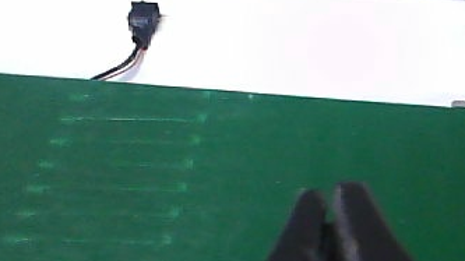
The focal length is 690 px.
Give the along-axis distance from the fingertip plane to the small black connector at (x=144, y=14).
=> around 0.395 meters
Give the along-axis distance from the fingertip plane to the green conveyor belt at (x=57, y=208).
=> around 0.194 meters
For alignment with the green conveyor belt at (x=57, y=208), would you move the gripper left or right?
=> left
How far sideways must you move the gripper to be aligned with the small black connector at (x=144, y=14)?
=> left by 0.141 meters
